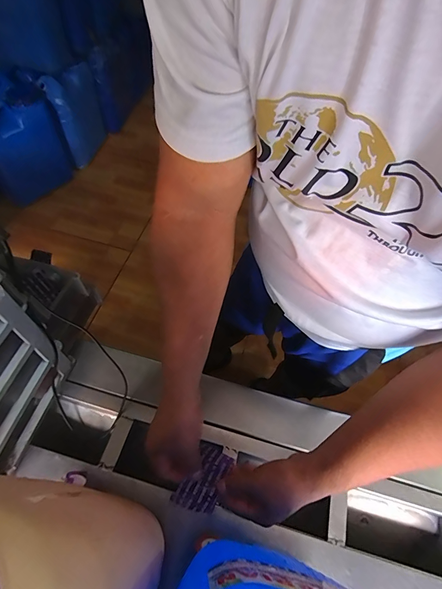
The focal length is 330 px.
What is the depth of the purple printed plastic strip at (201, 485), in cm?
41.5
